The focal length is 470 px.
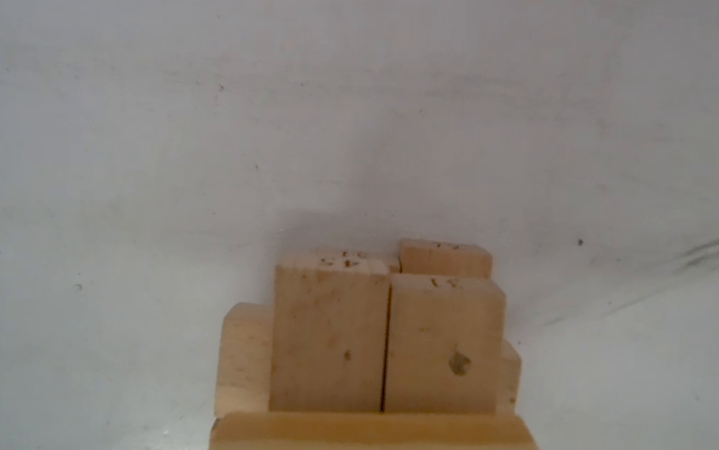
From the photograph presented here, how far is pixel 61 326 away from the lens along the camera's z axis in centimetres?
14.7

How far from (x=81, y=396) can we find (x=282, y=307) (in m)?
0.093

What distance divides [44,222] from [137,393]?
2.20 inches

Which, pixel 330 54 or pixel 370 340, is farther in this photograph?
pixel 330 54

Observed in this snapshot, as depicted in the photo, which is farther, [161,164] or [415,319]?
[161,164]

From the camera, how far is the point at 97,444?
15.2 cm

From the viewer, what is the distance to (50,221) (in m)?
0.144

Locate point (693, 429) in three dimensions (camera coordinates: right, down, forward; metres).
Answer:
(0.106, 0.061, 0.146)

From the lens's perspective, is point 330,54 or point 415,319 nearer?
point 415,319

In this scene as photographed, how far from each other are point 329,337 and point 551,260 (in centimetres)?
7.7

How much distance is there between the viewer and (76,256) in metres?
0.145

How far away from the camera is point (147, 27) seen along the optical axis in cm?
13.6

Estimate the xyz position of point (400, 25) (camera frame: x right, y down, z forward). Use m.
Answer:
(0.012, -0.053, 0.135)

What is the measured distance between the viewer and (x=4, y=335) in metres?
0.148

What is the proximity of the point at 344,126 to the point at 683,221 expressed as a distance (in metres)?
0.105

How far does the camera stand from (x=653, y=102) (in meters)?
0.135

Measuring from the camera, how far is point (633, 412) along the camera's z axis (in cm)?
14.6

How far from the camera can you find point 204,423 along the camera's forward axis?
150mm

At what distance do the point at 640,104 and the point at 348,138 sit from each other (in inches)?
3.37

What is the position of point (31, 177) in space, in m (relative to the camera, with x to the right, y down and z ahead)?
(-0.097, -0.013, 0.142)

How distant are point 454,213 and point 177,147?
8.4 cm
